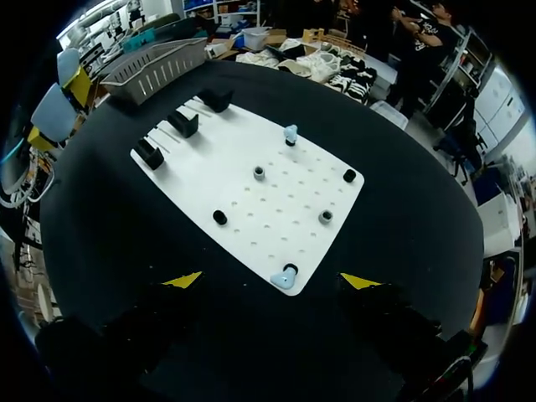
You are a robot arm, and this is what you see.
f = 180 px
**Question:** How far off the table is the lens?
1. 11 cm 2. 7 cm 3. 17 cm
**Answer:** 3

